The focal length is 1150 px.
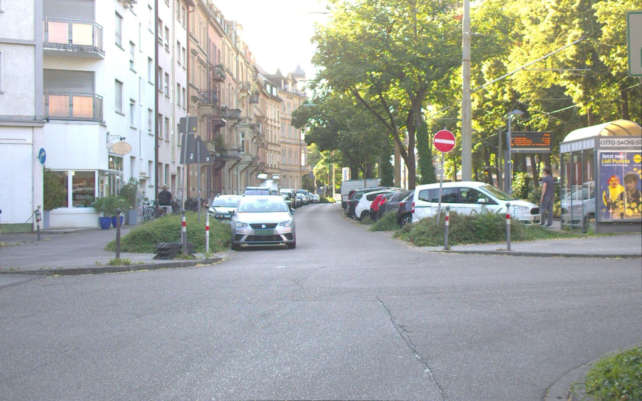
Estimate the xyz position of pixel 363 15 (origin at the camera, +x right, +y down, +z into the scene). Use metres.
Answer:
(2.02, -8.11, 51.79)

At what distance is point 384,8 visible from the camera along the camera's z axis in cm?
5135

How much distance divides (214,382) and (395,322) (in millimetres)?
3836

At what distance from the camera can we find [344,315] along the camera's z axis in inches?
498

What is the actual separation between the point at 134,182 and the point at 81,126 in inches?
297

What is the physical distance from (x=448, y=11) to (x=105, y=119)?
16364 millimetres

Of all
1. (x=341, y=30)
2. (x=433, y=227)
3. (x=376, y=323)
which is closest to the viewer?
(x=376, y=323)

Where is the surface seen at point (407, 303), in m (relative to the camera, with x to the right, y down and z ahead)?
(1.07, 1.29, 13.83)

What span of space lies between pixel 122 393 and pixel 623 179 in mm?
23437

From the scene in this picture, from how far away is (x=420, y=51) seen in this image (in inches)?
1990

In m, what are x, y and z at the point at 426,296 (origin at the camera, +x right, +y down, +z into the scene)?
(1.37, 1.28, 14.67)

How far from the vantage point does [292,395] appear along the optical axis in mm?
8082

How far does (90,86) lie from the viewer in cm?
4721

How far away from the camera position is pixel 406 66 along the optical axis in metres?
51.4

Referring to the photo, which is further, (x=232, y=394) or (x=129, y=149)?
(x=129, y=149)

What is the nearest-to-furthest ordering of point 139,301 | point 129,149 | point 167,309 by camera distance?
point 167,309 < point 139,301 < point 129,149

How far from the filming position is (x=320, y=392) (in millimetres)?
8245

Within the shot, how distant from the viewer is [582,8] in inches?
2156

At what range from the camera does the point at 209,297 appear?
1510cm

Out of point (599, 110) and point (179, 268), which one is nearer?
point (179, 268)

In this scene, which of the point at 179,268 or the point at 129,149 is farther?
the point at 129,149

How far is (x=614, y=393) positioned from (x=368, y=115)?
65902mm

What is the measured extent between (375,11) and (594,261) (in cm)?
3195
